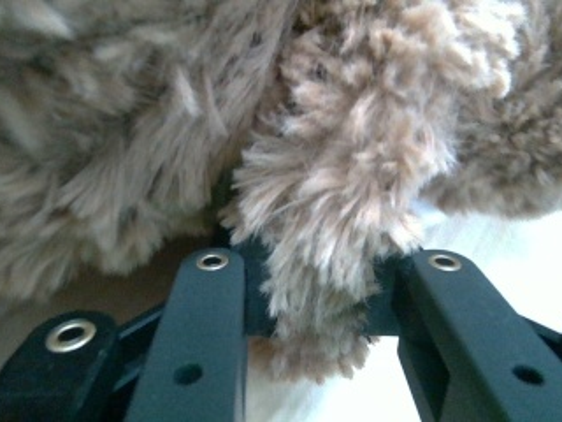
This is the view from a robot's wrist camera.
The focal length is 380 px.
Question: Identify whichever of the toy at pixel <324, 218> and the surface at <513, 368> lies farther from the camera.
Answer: That would be the toy at pixel <324, 218>.

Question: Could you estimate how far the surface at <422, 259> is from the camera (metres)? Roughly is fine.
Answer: The camera is 0.08 m from the surface at <422, 259>.

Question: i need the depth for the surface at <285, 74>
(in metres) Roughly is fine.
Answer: 0.08 m from the camera.

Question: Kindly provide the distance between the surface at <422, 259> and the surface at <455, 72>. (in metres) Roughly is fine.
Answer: Straight line: 0.04 m.

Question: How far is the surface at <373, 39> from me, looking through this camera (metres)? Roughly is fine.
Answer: Somewhere near 0.08 m.

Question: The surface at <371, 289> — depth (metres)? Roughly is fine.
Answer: Depth: 0.08 m.

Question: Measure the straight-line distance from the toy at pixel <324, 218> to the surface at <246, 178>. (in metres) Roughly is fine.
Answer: About 0.02 m apart.

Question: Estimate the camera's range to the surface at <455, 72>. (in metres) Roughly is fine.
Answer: Looks like 0.08 m.

